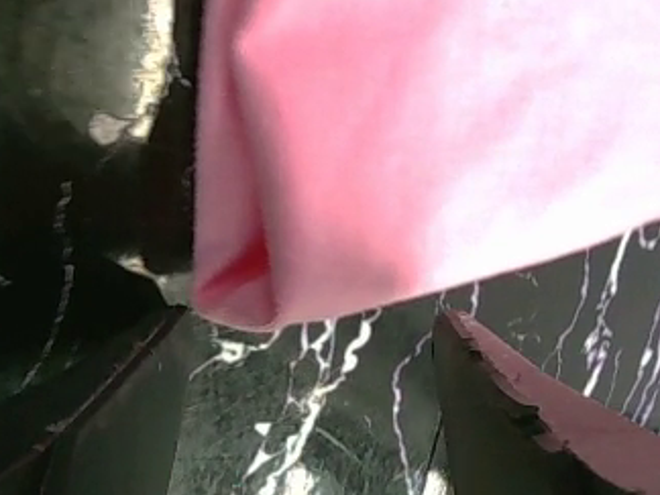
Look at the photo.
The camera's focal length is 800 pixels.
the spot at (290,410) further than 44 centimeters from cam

no

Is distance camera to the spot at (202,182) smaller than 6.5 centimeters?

no

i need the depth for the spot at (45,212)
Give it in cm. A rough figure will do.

From the viewpoint of this photo, the spot at (45,212) is 13 centimeters away.

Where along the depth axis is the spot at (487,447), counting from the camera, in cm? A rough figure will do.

In camera coordinates, the spot at (487,447) has a depth of 11 centimeters.

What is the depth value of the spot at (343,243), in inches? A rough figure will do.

From the viewpoint of this photo, the spot at (343,243) is 6 inches away.

